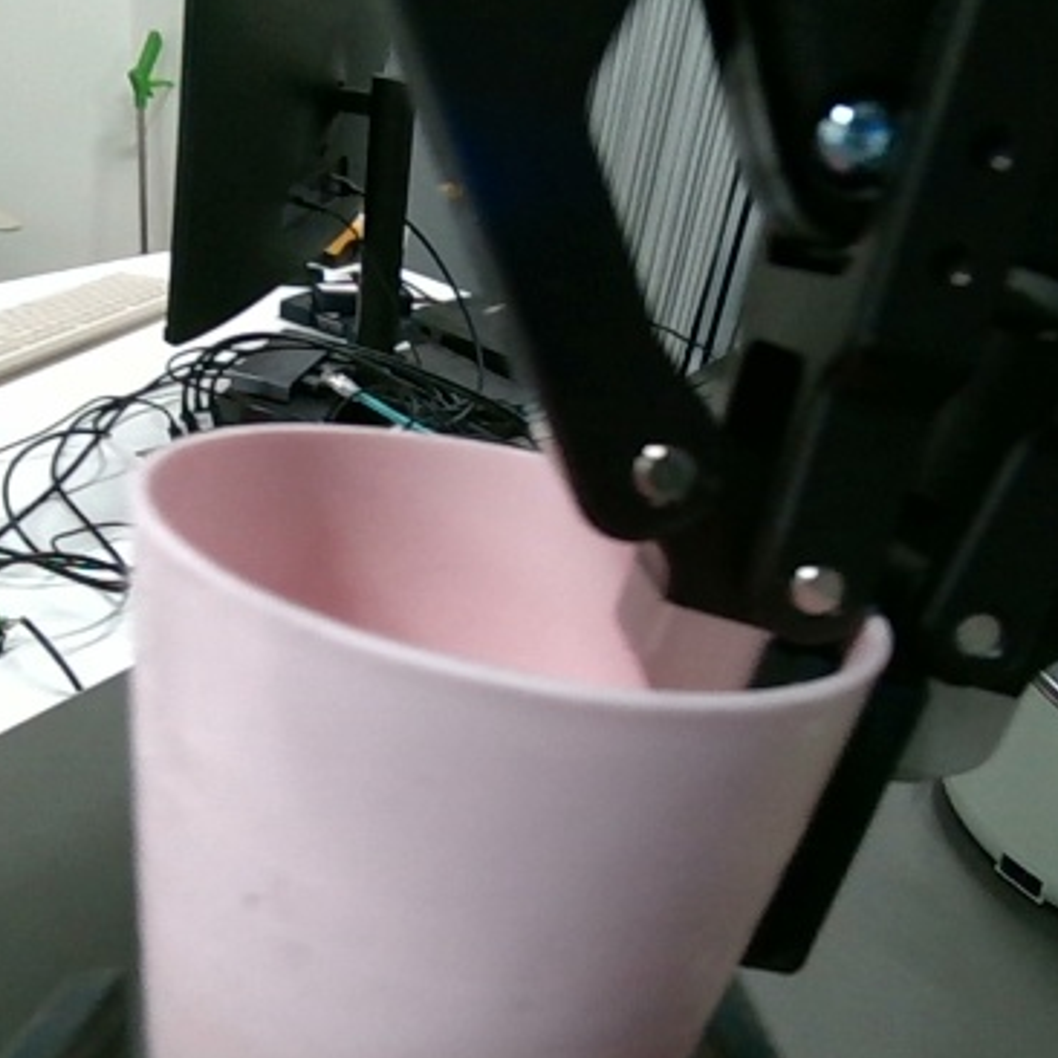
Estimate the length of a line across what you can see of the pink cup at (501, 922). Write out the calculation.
Physical span ≈ 6.5 cm
Edges: (135, 745), (704, 1021)
Apparent span = sqrt((704 - 135)^2 + (1021 - 745)^2) = 632 px
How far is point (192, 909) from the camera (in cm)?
10.9
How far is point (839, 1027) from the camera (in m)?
0.602
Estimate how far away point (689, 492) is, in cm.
10.8
